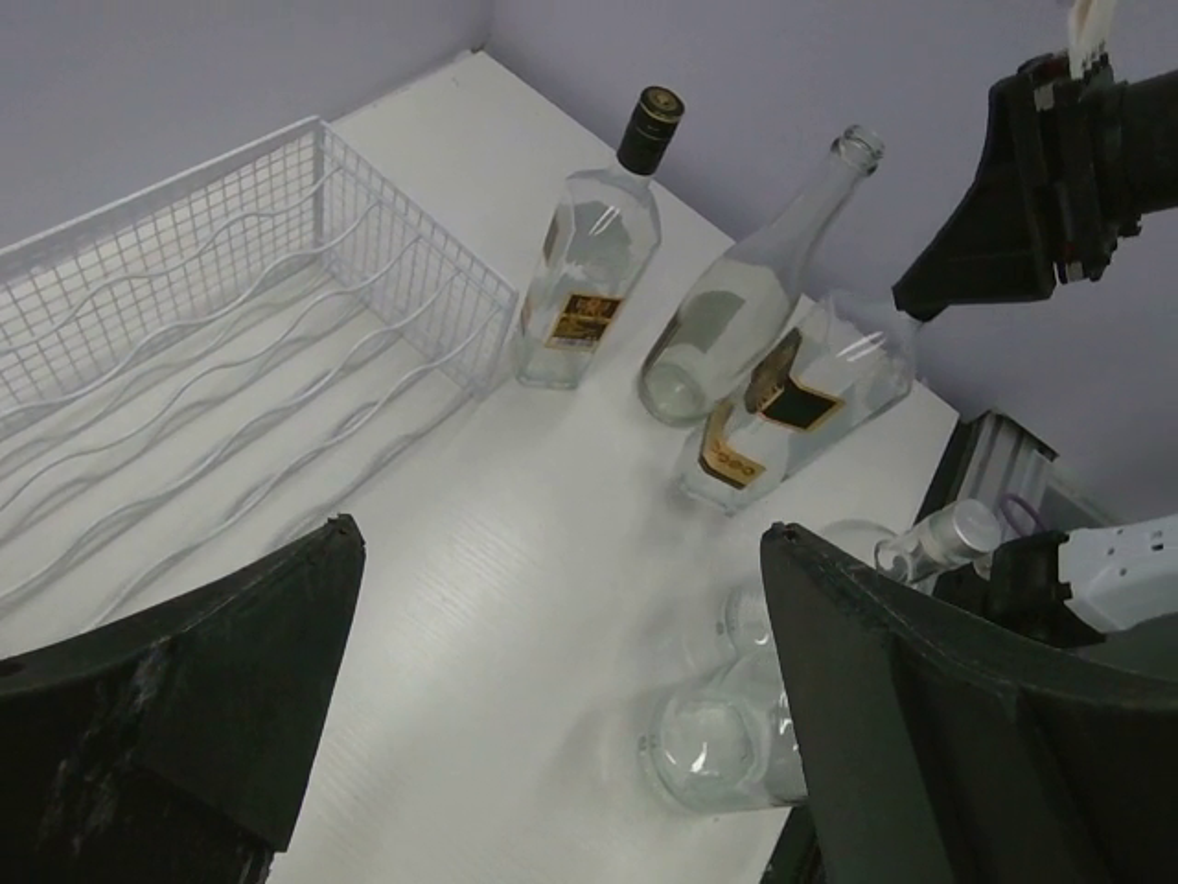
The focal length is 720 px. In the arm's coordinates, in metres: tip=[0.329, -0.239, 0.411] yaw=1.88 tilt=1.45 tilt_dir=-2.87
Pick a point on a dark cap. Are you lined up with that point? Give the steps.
Dark cap: at (656, 118)
Where the gripper would land if lowered vertically: (405, 790)
Gap right in the picture ≈ 0.079 m
Gap up in the picture ≈ 0.336 m
Picture right, in the arm's axes = (cos(yaw), sin(yaw)) = (cos(1.88), sin(1.88)) = (-0.304, 0.953)
Picture up, in the arm's axes = (-sin(yaw), cos(yaw)) = (-0.953, -0.304)
Move = gap right × picture right + gap up × picture up = 0.079 × (-0.304, 0.953) + 0.336 × (-0.953, -0.304) = (-0.344, -0.027) m
Goal = tip + move = (0.329, -0.239) + (-0.344, -0.027) = (-0.015, -0.266) m
Distance to move = √((-0.344)² + (-0.027)²) = 0.345 m
Lined up (within 0.02 m)? 0.345 ≥ 0.02, so no
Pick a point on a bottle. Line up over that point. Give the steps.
Bottle: at (602, 238)
Where the gripper would land if lowered vertically: (405, 790)
Gap right in the picture ≈ 0.075 m
Gap up in the picture ≈ 0.331 m
Picture right, in the arm's axes = (cos(yaw), sin(yaw)) = (cos(1.88), sin(1.88)) = (-0.304, 0.953)
Picture up, in the arm's axes = (-sin(yaw), cos(yaw)) = (-0.953, -0.304)
Move = gap right × picture right + gap up × picture up = 0.075 × (-0.304, 0.953) + 0.331 × (-0.953, -0.304) = (-0.338, -0.029) m
Goal = tip + move = (0.329, -0.239) + (-0.338, -0.029) = (-0.009, -0.268) m
Distance to move = √((-0.338)² + (-0.029)²) = 0.339 m
Lined up before the move (within 0.02 m)? 0.339 ≥ 0.02, so no
